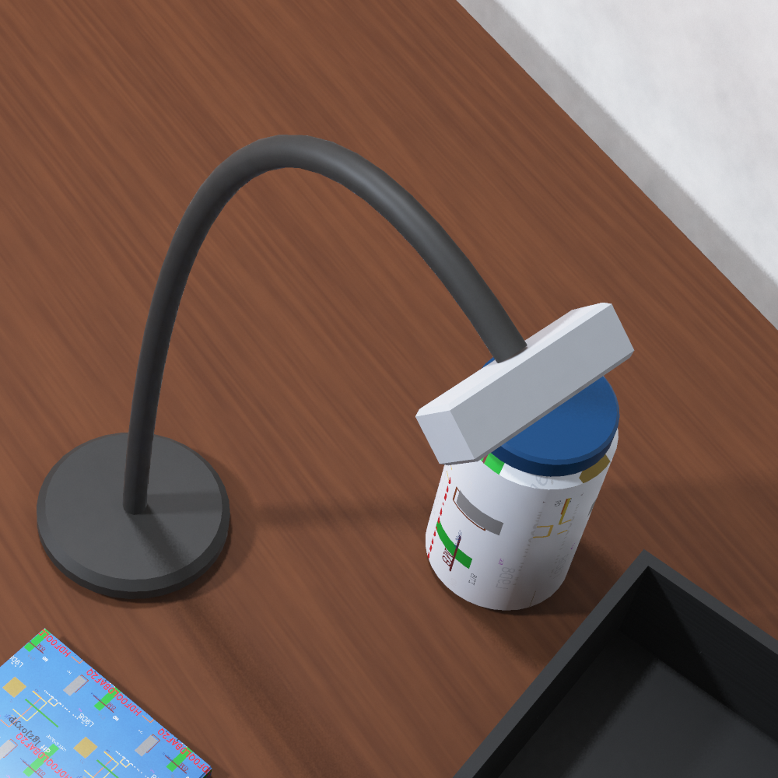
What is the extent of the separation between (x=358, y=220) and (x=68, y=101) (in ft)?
0.737

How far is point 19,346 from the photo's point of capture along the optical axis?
120.1cm

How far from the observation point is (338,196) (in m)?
1.320

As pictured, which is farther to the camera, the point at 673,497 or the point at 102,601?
the point at 673,497

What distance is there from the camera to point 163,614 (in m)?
1.097

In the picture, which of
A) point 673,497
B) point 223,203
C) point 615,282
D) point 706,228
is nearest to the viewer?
point 223,203

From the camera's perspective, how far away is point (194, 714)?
106.1cm

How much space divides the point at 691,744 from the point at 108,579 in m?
0.347

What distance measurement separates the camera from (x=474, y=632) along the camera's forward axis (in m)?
1.119

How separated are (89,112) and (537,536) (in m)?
0.487

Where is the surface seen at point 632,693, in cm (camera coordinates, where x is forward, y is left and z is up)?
(110.5, -14.2, -17.7)

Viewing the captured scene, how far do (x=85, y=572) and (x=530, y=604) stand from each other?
26.1cm

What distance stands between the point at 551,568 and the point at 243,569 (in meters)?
0.182

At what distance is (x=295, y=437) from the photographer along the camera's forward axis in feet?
3.897

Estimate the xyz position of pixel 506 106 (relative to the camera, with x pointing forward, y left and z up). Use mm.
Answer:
(1400, -87, 208)

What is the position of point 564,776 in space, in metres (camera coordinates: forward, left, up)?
(1.066, -0.098, -0.217)

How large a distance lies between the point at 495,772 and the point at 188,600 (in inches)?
8.11

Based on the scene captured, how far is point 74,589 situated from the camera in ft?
3.606

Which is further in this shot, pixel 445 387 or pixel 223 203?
pixel 445 387

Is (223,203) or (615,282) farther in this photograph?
(615,282)

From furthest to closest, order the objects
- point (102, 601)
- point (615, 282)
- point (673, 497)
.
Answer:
point (615, 282) > point (673, 497) > point (102, 601)

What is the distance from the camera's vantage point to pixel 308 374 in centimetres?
122.0

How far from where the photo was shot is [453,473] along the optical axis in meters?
1.069
